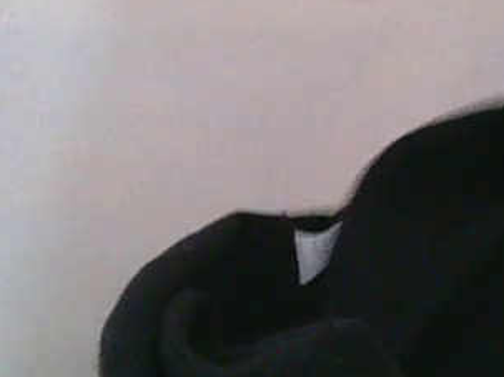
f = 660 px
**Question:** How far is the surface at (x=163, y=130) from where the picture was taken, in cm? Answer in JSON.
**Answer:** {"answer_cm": 35.0}

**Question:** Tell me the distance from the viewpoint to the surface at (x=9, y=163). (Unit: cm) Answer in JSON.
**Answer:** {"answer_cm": 31.9}

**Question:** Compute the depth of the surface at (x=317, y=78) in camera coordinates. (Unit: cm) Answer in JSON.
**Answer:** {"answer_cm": 39.7}

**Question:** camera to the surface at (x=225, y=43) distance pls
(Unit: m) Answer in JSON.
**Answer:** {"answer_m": 0.392}

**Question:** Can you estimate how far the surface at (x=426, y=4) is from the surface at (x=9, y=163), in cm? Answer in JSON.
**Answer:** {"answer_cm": 30.1}

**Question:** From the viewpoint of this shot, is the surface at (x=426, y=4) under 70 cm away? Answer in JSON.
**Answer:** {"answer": true}

